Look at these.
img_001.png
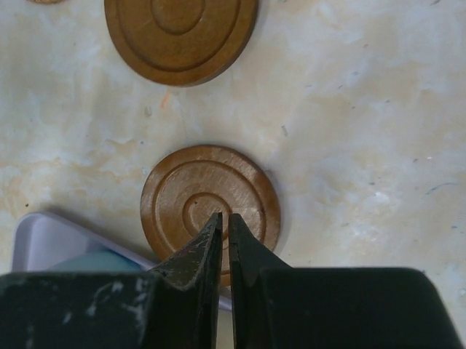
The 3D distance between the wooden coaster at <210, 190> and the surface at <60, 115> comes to 14.8 cm.
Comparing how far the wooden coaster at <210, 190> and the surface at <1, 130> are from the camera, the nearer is the wooden coaster at <210, 190>.
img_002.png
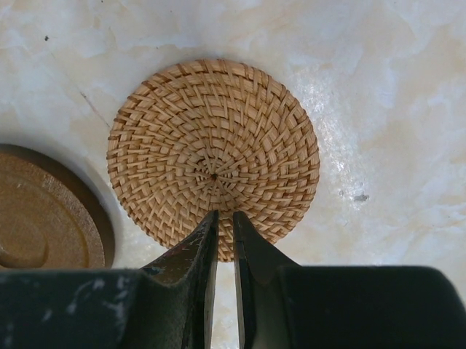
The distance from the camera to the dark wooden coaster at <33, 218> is 15.3 cm.
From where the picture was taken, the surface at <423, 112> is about 13.5 cm away.
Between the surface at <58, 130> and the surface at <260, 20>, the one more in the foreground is the surface at <260, 20>.
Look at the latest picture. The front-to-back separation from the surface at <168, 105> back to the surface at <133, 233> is 3.0 cm.
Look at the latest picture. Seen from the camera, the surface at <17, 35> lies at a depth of 13.1 cm.
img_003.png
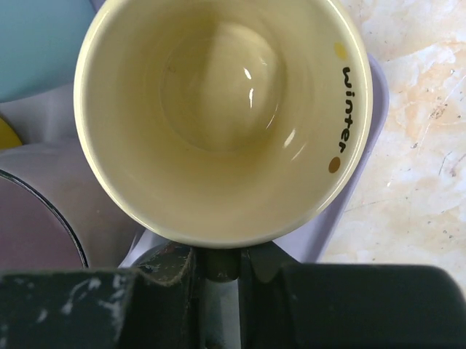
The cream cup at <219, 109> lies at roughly 14.3 cm from the camera.
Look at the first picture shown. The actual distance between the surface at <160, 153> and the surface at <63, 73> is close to 10.8 cm.
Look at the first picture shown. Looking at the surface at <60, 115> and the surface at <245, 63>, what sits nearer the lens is the surface at <245, 63>.
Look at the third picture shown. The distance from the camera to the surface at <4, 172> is 10.6 cm.
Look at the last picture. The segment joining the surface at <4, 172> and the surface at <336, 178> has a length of 11.8 cm.
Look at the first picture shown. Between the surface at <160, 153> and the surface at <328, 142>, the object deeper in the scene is the surface at <160, 153>.
